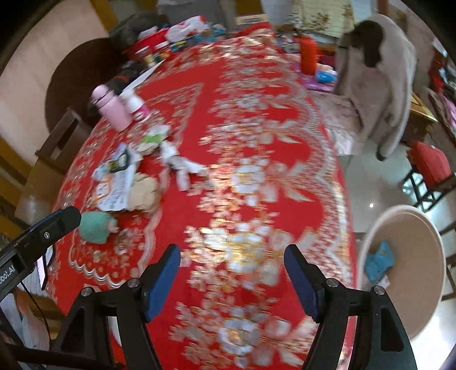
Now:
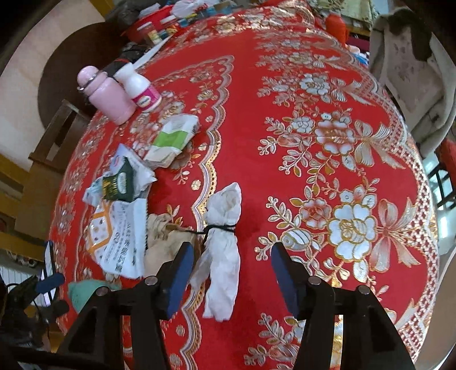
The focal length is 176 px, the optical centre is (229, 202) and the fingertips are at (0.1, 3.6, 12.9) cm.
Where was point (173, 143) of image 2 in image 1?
[154, 140]
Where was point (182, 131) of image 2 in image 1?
[160, 133]
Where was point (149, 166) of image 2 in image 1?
[139, 153]
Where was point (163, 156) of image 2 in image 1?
[148, 147]
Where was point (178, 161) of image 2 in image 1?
[155, 152]
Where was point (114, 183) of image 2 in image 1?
[116, 162]
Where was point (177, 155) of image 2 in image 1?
[155, 147]
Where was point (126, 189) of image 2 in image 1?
[125, 163]
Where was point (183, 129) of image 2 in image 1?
[161, 133]
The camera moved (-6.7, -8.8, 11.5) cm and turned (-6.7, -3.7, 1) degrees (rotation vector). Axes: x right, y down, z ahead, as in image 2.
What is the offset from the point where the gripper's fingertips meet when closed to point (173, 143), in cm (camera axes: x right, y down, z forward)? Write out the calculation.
Same point in image 1: (154, 140)
Lens distortion: too large to triangulate
Depth by eye ≈ 19.2 cm
Right of the camera ≈ -6.6 cm
Down from the camera ≈ -6.9 cm
From the fingertips = (right, down, depth) − fingertips = (-6.6, -6.9, 19.2) − (0.1, 3.6, 12.9) = (-6.7, -10.5, 6.3) cm
Between the fingers? no
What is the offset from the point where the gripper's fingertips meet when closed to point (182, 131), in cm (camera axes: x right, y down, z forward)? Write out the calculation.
Same point in image 1: (160, 133)
Lens distortion: too large to triangulate
Depth by eye ≈ 19.4 cm
Right of the camera ≈ -5.6 cm
Down from the camera ≈ -8.6 cm
From the fingertips = (right, down, depth) − fingertips = (-5.6, -8.6, 19.4) − (0.1, 3.6, 12.9) = (-5.7, -12.2, 6.5) cm
Between the fingers? no
